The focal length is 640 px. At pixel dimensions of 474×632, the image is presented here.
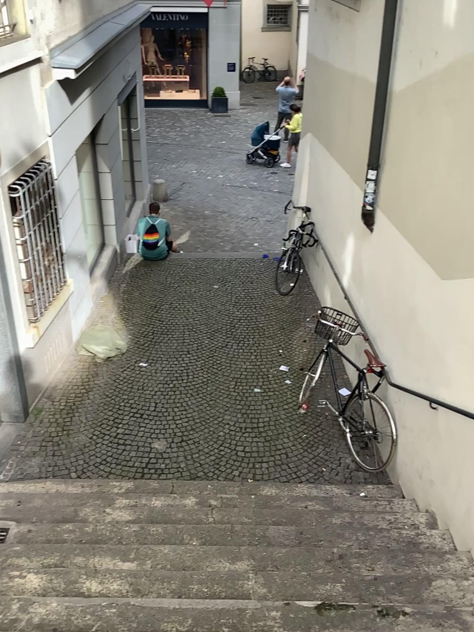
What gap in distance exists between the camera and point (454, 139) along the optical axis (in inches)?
158

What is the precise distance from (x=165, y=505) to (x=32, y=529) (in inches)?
36.4

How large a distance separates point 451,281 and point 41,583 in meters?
3.02

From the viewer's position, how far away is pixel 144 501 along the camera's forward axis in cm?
460

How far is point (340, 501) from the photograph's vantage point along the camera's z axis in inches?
185

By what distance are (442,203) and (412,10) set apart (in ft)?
4.97

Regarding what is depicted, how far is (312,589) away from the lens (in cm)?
335

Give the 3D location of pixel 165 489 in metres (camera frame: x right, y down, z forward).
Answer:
(-0.54, 1.31, 4.87)

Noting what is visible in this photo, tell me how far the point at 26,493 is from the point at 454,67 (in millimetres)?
4121

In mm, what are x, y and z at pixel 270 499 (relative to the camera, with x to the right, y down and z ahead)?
(249, 1345, 4741)

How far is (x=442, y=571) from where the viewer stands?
3590mm

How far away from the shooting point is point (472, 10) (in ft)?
12.1

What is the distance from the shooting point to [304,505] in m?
4.62

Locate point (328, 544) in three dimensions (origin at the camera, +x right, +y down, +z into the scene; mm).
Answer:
(559, 1400, 3960)

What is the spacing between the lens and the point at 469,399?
157 inches

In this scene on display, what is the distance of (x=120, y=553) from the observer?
12.2ft
